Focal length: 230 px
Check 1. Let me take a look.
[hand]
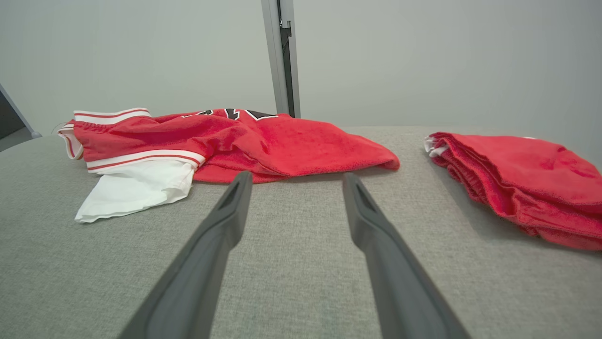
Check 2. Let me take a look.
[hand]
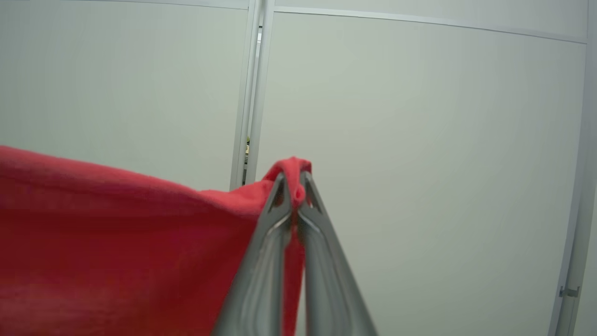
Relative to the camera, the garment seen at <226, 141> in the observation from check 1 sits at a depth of 27.2 cm.
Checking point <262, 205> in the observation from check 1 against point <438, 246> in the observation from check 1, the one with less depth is point <438, 246> in the observation from check 1.
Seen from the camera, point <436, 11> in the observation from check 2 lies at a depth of 70.5 cm.
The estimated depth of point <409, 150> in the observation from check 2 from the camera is 71.4 cm.
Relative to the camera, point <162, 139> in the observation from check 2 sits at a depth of 74.3 cm.
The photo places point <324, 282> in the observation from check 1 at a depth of 16.0 cm.
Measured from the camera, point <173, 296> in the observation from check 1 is 5.7 cm away.
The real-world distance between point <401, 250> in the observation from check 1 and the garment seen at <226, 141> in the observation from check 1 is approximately 24.2 cm.
